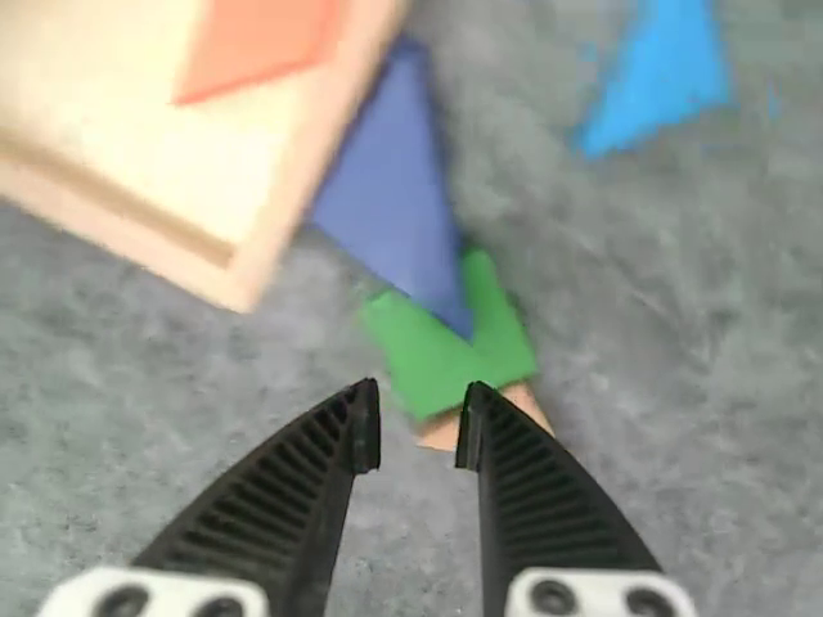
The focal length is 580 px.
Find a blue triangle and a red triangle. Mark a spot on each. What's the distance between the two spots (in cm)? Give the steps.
Blue triangle: at (383, 208), depth ≈ 13.2 cm
Red triangle: at (250, 41), depth ≈ 12.2 cm
Gap across the image ≈ 4.3 cm
Depth gap = 13.2 − 12.2 = 1.0 cm
Distance = √(gap across the image² + depth gap²) = √(4.3² + 1.0²) = 4.4 cm
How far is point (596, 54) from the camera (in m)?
0.129
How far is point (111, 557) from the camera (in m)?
0.185
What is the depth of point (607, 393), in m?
0.163
